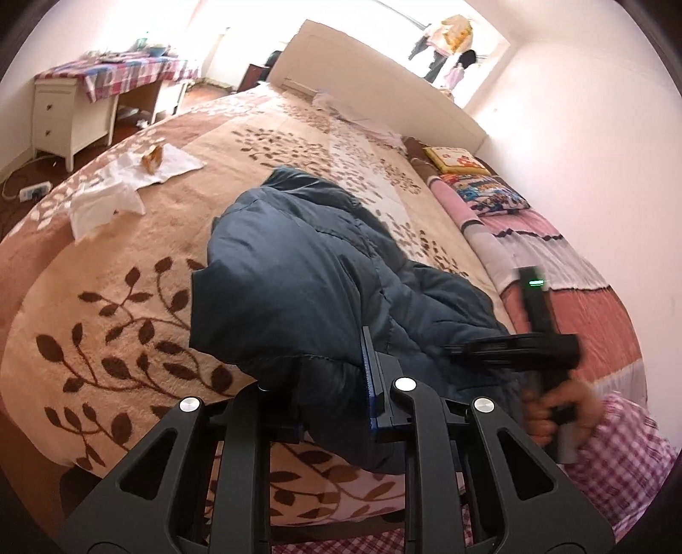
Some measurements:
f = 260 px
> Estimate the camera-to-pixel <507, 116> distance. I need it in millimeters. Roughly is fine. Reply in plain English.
Around 1621 mm.
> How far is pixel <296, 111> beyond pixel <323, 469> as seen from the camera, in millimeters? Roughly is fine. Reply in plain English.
878 mm farther.
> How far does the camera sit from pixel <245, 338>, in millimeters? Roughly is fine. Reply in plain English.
Its depth is about 86 mm.
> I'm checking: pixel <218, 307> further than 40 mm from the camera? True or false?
true
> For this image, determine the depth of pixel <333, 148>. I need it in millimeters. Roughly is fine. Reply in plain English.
Estimated at 852 mm.
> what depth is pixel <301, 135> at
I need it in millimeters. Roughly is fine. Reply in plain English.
805 mm or so.
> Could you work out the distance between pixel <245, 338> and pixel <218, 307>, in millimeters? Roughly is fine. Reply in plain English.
Roughly 15 mm.
